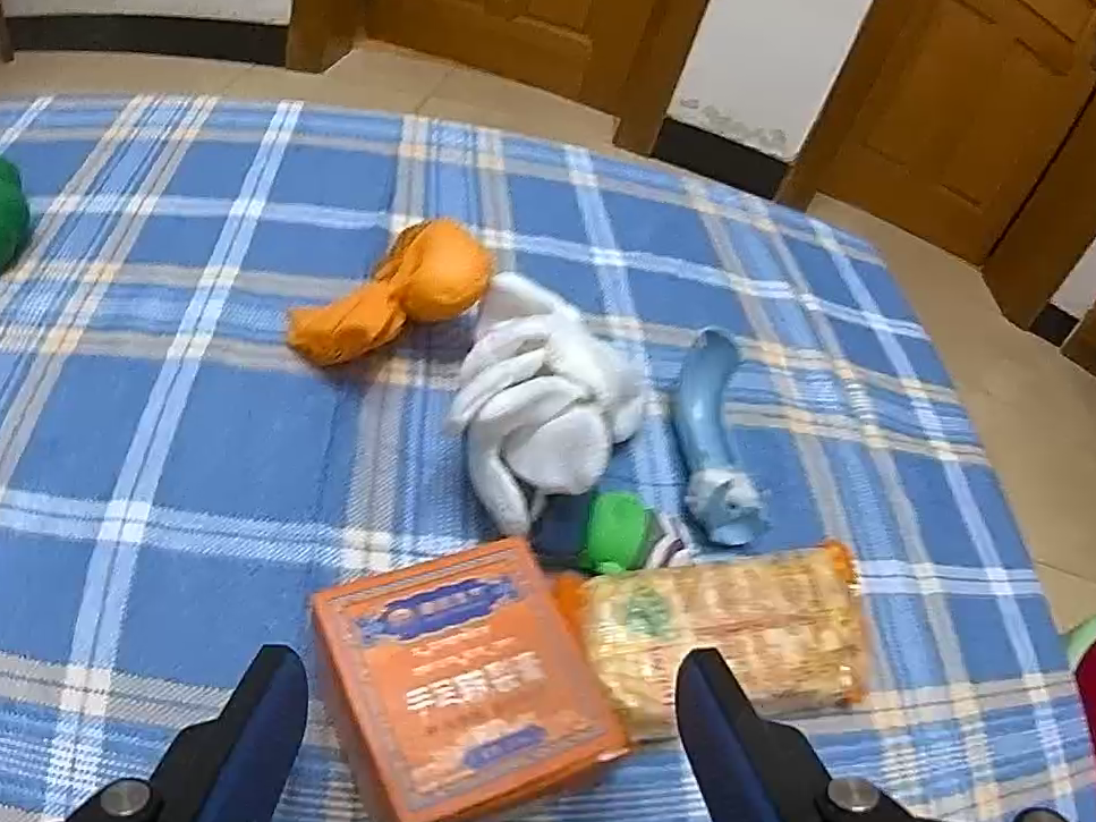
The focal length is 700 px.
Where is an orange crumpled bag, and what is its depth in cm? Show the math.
Pixel: (396, 290)
Edges: (295, 350), (483, 242)
Size in pixels = √((483 − 295)² + (350 − 242)²) = 217 px
Actual size ≈ 6.7 cm
Distance from the camera = focal length × actual size / size in pixels = 700 × 6.7 / 217 = 21.6 cm
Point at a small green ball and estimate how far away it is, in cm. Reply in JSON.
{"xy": [619, 528], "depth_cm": 17.7}
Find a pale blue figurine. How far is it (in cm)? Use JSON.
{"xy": [713, 443], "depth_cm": 21.7}
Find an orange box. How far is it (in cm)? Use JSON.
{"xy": [469, 693], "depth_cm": 11.7}
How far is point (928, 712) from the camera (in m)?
0.183
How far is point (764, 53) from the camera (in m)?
1.348
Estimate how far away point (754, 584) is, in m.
0.174
